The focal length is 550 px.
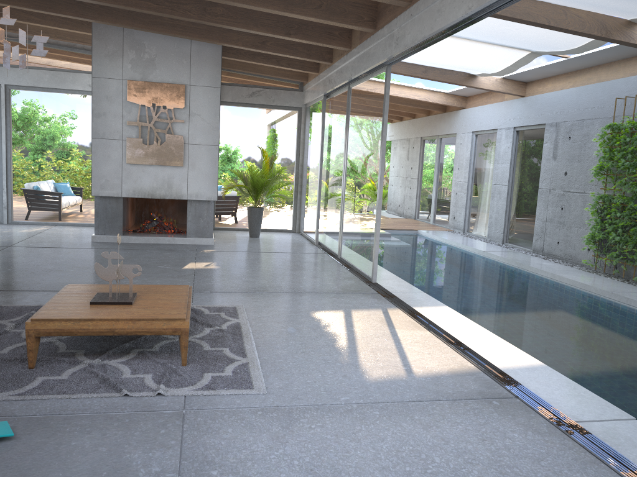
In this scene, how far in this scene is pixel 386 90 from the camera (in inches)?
267

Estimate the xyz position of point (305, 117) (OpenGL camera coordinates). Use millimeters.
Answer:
(-269, 2553, -11642)

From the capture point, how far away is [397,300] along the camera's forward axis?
6.19 meters

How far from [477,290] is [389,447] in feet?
15.6

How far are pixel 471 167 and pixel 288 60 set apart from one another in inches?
222

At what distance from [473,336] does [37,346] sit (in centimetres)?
354

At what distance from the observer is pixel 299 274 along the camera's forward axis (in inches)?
293

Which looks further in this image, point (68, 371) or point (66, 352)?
point (66, 352)

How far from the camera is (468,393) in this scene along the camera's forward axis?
3.69m

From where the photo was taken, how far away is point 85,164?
1102 cm

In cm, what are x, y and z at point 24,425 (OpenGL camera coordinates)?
(-156, -99, -293)

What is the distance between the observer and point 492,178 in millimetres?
12270

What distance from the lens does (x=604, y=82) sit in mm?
8921

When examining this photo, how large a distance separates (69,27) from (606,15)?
804 cm

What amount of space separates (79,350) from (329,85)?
6520 millimetres

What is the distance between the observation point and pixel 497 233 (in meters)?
12.0

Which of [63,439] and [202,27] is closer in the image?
[63,439]

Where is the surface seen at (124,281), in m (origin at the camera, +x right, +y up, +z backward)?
(-2.27, -0.50, -6.45)

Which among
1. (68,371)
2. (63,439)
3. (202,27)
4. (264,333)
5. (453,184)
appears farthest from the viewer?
(453,184)

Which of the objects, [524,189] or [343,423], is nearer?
[343,423]

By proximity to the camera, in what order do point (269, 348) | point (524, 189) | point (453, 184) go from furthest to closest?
1. point (453, 184)
2. point (524, 189)
3. point (269, 348)

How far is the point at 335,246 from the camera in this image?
9136 millimetres

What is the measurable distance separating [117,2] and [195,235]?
12.9 ft
